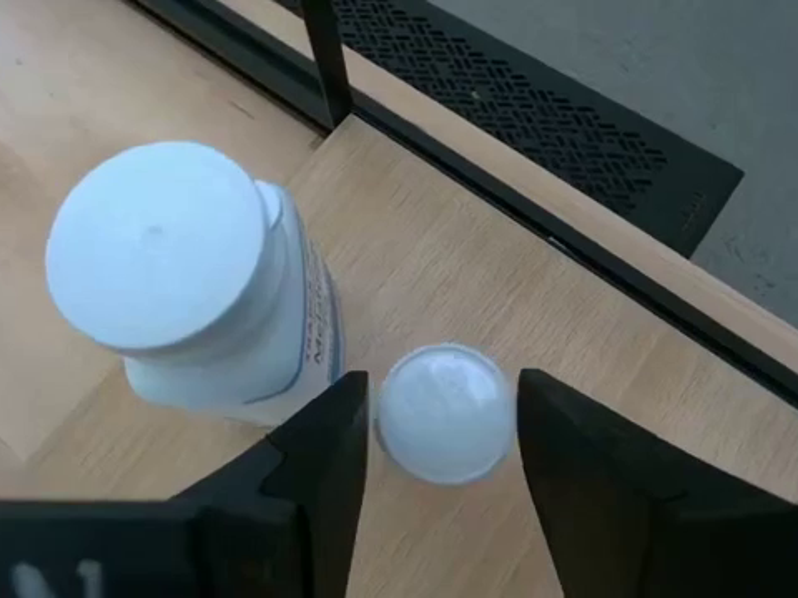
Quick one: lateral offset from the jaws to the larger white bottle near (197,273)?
Maybe 4.4 cm left.

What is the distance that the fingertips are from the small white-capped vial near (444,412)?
Estimated at 1.2 cm.

